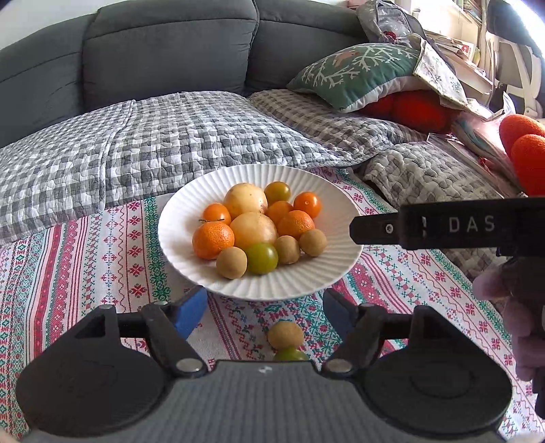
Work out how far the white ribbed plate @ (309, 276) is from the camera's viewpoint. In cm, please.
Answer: about 21.2 cm
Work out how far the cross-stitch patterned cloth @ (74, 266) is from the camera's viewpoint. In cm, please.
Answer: about 23.2 cm
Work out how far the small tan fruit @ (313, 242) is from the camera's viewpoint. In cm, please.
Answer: about 23.0 cm
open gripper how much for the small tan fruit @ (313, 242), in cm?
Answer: about 2.5 cm
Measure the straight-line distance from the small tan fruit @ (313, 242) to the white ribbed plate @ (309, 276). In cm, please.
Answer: about 3.4 cm
